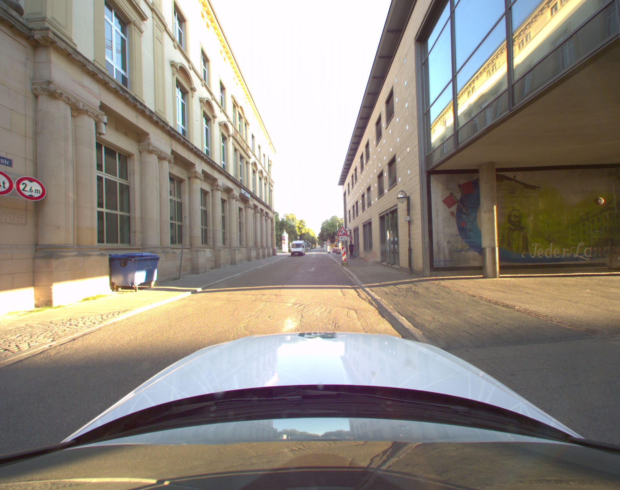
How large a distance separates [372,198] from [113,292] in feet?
51.4

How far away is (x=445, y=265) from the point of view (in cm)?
922

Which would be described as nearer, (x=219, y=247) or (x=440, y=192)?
(x=440, y=192)

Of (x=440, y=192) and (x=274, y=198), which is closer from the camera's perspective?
(x=440, y=192)

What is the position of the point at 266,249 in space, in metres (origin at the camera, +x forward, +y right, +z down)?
(30.96, -6.34, 0.80)

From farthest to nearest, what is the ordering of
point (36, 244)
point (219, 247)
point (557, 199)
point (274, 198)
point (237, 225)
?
point (274, 198) → point (237, 225) → point (219, 247) → point (557, 199) → point (36, 244)

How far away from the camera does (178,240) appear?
1334 centimetres

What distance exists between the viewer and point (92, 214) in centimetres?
730

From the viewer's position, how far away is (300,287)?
8722 millimetres

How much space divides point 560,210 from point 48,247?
1721cm

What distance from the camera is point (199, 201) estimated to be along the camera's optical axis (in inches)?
549

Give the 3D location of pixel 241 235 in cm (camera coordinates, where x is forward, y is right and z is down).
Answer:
(2358, -735, -87)

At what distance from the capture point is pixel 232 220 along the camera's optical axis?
1967cm

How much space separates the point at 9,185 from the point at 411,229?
12580 mm

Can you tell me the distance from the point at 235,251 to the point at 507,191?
58.6 feet

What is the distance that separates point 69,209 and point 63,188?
578 millimetres

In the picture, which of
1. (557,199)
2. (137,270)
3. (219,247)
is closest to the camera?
(137,270)

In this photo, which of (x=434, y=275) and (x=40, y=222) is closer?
(x=40, y=222)

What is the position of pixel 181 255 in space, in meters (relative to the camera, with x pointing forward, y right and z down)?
(12.53, -7.18, 0.65)

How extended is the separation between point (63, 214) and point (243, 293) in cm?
541

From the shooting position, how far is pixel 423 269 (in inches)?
368

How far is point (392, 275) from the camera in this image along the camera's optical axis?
1033 cm

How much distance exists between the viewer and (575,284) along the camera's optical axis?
6953 millimetres
